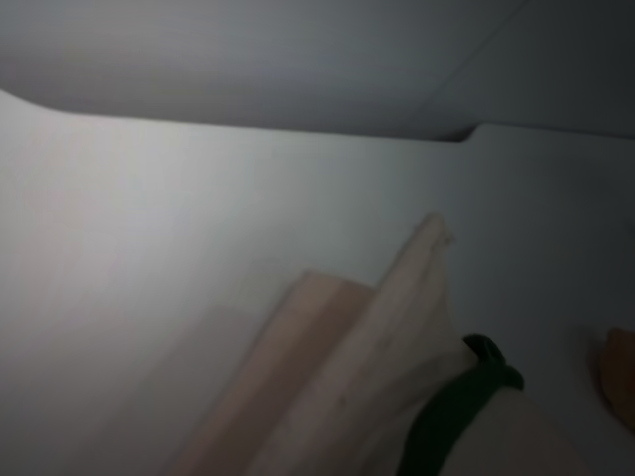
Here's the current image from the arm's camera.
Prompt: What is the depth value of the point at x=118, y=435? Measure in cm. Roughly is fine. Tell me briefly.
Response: Close to 22 centimetres.

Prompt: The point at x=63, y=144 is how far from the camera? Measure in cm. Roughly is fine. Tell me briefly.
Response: About 27 centimetres from the camera.

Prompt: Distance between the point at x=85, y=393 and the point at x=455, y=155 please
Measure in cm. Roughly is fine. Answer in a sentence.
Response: My estimate is 33 centimetres.

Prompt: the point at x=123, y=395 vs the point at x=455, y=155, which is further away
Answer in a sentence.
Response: The point at x=455, y=155 is deeper.

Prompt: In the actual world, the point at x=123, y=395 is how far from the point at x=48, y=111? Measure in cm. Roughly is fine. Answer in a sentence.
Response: I get 13 centimetres.

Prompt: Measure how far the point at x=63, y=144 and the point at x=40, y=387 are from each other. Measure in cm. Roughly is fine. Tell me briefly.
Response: Approximately 11 centimetres.

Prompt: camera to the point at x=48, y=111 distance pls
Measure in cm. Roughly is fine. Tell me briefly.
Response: Looks like 27 centimetres.

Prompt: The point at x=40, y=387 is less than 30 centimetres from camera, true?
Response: Yes

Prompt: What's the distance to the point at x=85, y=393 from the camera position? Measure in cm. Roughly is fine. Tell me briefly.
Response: Maybe 22 centimetres.

